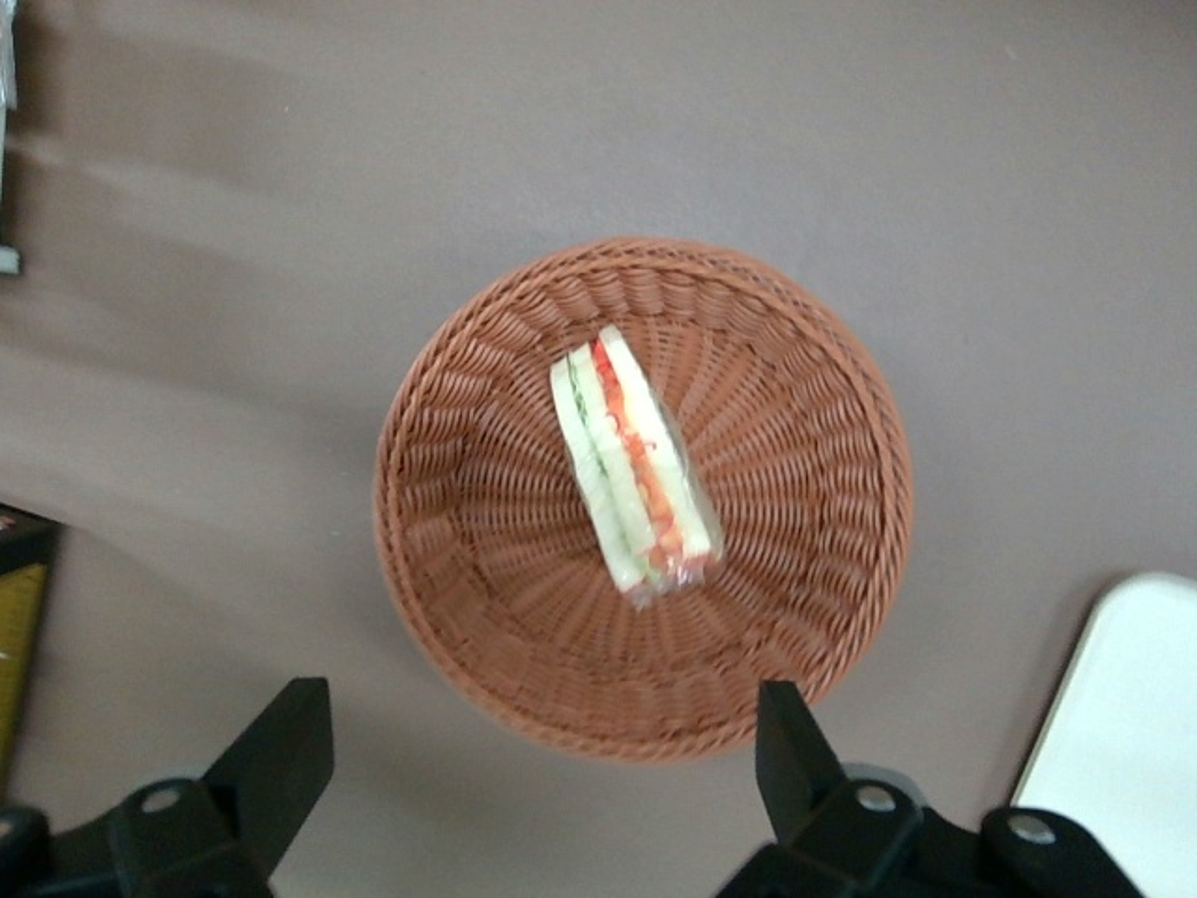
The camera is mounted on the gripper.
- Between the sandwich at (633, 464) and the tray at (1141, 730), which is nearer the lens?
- The sandwich is closer to the camera.
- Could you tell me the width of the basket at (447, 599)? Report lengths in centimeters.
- It measures about 28.9 centimeters.
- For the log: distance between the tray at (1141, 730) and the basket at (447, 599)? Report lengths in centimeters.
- Looks like 44.6 centimeters.
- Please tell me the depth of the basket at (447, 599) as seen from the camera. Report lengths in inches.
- It's roughly 16.9 inches from the lens.
